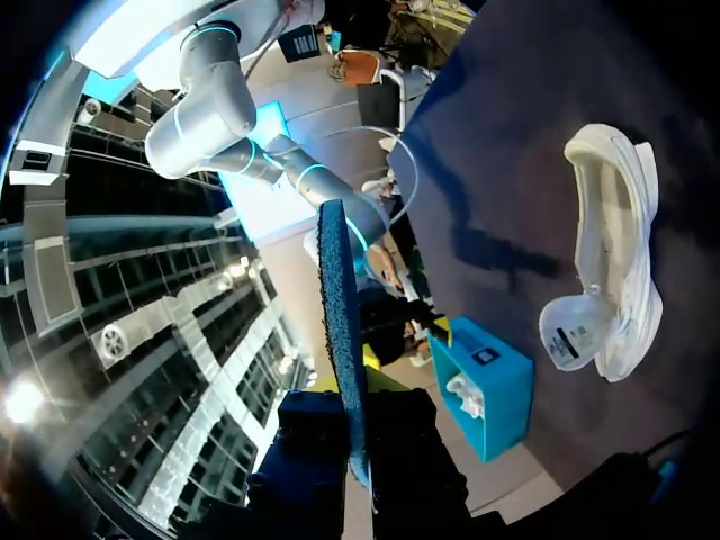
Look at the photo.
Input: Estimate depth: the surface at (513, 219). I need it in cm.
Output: 35.6 centimeters.
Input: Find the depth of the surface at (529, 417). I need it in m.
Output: 0.406 meters.
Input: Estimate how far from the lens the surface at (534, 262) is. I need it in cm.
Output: 33.1 centimeters.
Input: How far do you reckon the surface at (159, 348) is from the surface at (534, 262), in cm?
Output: 452.8 centimeters.
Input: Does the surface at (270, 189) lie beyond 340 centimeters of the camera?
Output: No.
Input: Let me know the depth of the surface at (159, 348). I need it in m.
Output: 2.777 meters.
